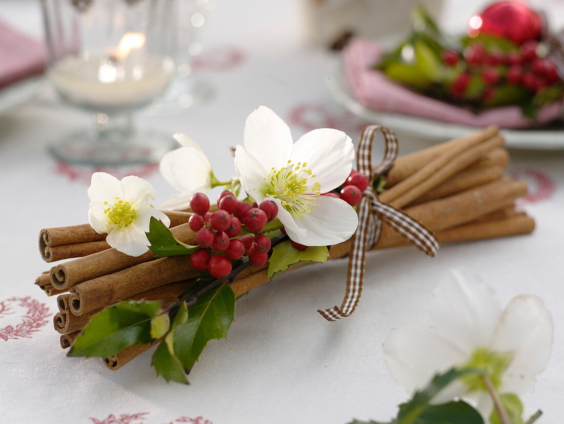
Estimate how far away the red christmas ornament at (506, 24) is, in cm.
91.7
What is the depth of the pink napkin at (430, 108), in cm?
76.7
